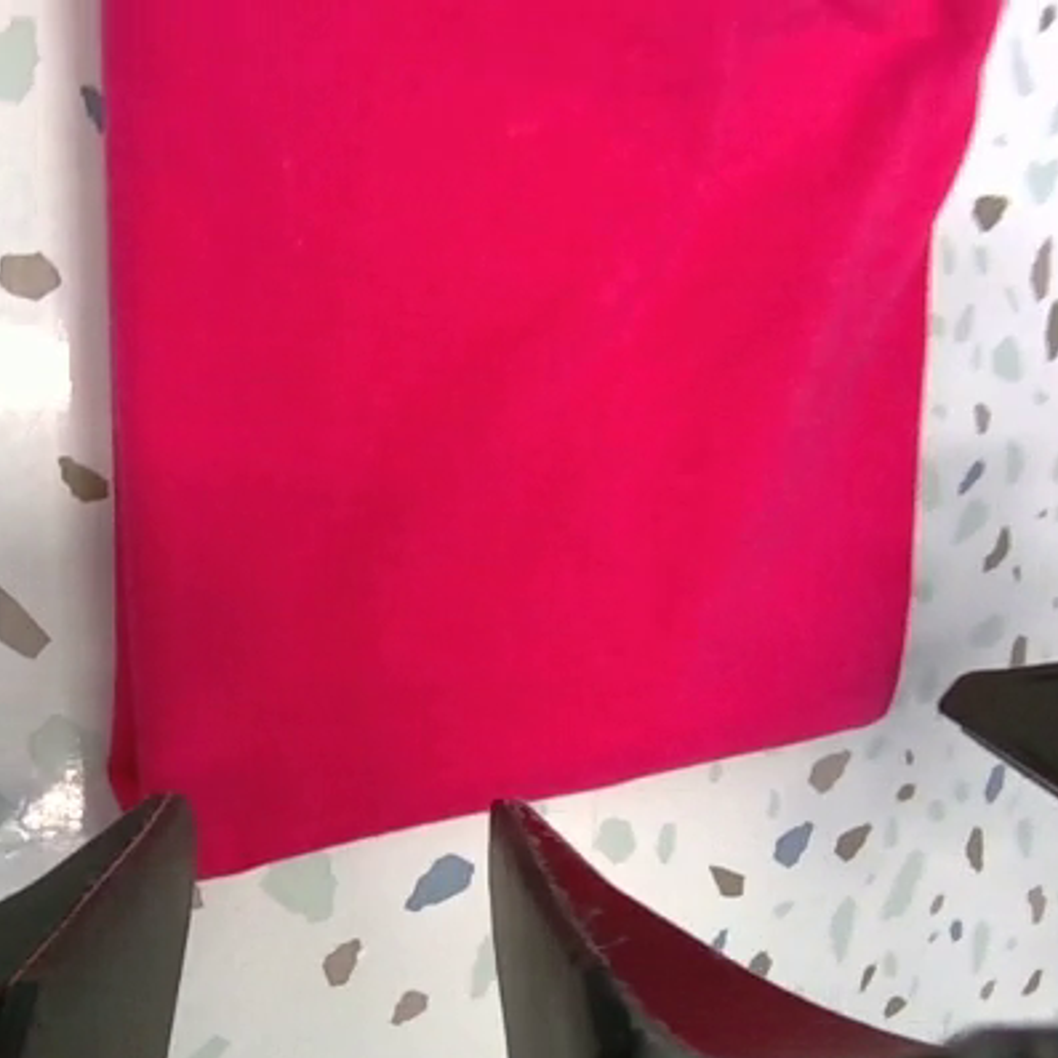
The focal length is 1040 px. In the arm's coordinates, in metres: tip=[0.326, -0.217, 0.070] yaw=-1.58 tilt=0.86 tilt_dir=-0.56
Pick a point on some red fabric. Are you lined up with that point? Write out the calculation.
Red fabric: pixel (518, 305)
Spot straight below the gripper: (190, 741)
Offset right in the picture: about 0.077 m
Offset up in the picture: about 0.088 m
Picture right, in the arm's axes = (cos(yaw), sin(yaw)) = (cos(-1.58), sin(-1.58)) = (-0.009, -1.000)
Picture up, in the arm's axes = (-sin(yaw), cos(yaw)) = (1.000, -0.009)
Move = offset right * picture right + offset up * picture up = 0.077 * (-0.009, -1.000) + 0.088 * (1.000, -0.009) = (0.087, -0.078) m
Target = tip + move = (0.326, -0.217) + (0.087, -0.078) = (0.413, -0.295) m
Length of the move = sqrt(0.087^2 + (-0.078)^2) = 0.117 m
Lined up (within 0.02 m)? 0.117 >= 0.02, so no
